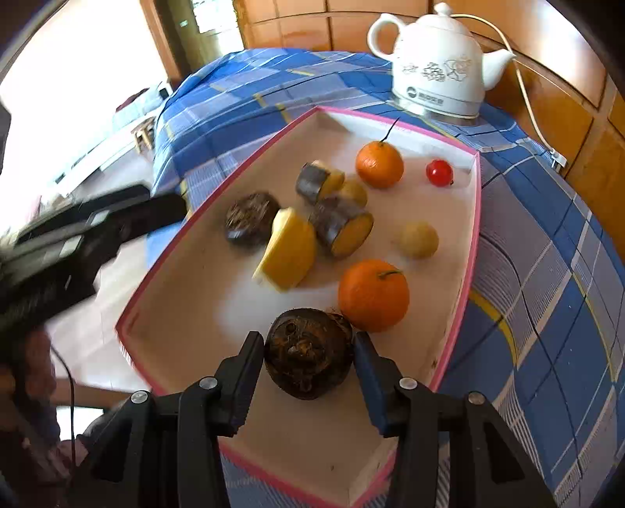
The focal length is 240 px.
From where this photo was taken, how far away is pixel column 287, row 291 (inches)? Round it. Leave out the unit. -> 6
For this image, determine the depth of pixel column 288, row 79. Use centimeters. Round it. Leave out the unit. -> 38
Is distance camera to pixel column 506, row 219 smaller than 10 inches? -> Yes
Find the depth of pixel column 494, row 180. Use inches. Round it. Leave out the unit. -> 7
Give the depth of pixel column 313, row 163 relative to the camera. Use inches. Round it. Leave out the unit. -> 7
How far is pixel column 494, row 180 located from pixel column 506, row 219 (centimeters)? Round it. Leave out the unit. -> 5
